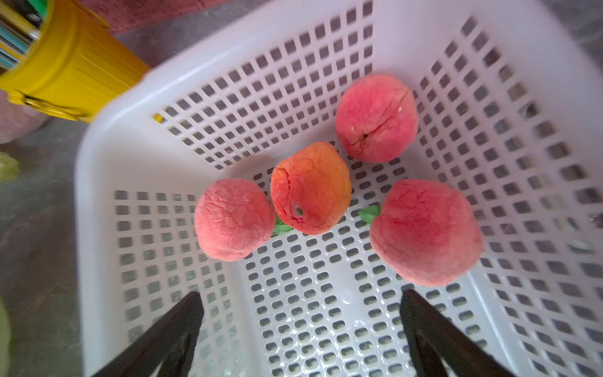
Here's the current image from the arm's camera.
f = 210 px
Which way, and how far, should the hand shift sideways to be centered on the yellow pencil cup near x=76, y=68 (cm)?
left: 19.9 centimetres

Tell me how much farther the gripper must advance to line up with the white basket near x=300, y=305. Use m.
0.064 metres

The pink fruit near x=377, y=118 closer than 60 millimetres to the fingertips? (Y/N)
N

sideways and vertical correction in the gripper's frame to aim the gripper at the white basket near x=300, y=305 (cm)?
right: 0.1 centimetres / down: 9.0 centimetres

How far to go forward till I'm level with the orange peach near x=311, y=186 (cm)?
6.8 centimetres

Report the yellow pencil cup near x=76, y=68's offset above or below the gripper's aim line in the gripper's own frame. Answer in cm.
up: 9.0 centimetres

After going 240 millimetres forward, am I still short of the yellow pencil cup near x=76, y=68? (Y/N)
N

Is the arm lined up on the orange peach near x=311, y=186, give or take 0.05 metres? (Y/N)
Y

